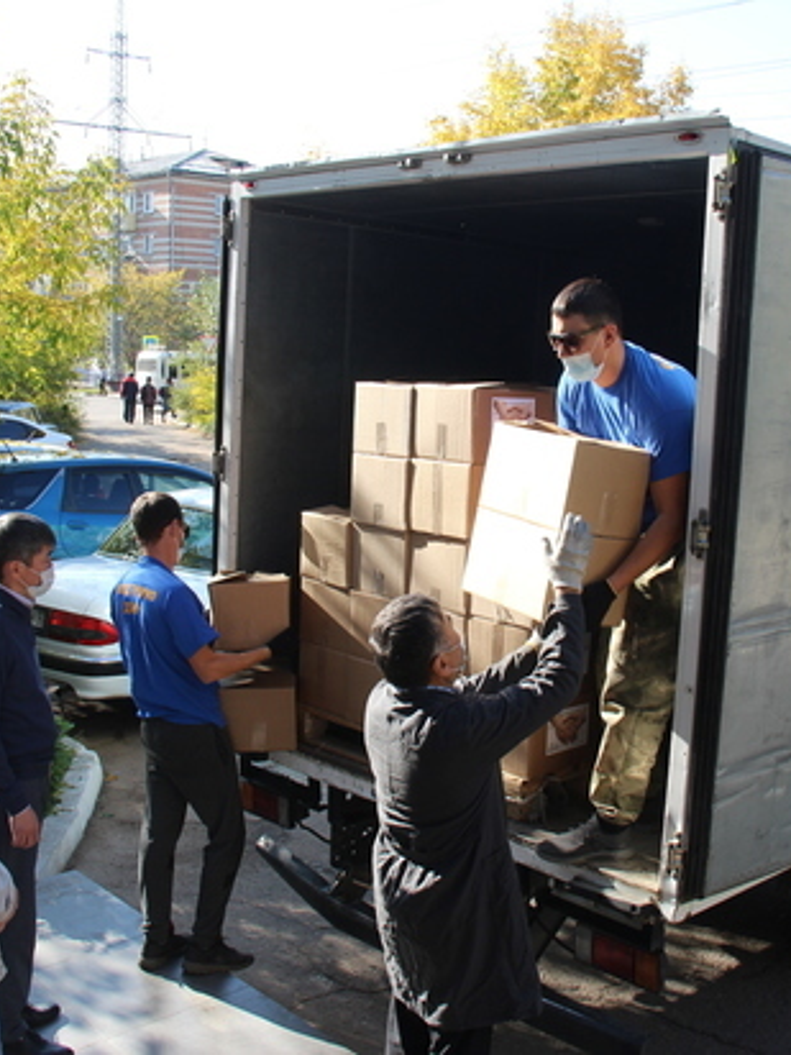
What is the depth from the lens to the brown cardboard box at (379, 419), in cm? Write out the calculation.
Edges: (382, 382), (382, 455)
True size across the view ≈ 26.4 cm
Apparent size = 455 − 382 = 73 px
Focal length ≈ 1240 px
Distance from the camera = focal length × true size ÷ apparent size = 1240 × 26.4 ÷ 73 = 448.4 cm
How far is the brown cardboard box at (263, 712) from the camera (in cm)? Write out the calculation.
Edges: (258, 670), (258, 753)
True size across the view ≈ 30.9 cm
Apparent size = 753 − 670 = 83 px
Distance from the camera = focal length × true size ÷ apparent size = 1240 × 30.9 ÷ 83 = 461.6 cm
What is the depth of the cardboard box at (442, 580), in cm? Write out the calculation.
Edges: (444, 539), (444, 610)
True size across the view ≈ 24.4 cm
Apparent size = 610 − 539 = 71 px
Distance from the camera = focal length × true size ÷ apparent size = 1240 × 24.4 ÷ 71 = 426.1 cm
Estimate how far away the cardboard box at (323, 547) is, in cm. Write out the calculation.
Edges: (333, 506), (331, 586)
True size across the view ≈ 29.8 cm
Apparent size = √((333 − 331)² + (586 − 506)²) = 80 px
Distance from the camera = focal length × true size ÷ apparent size = 1240 × 29.8 ÷ 80 = 461.9 cm
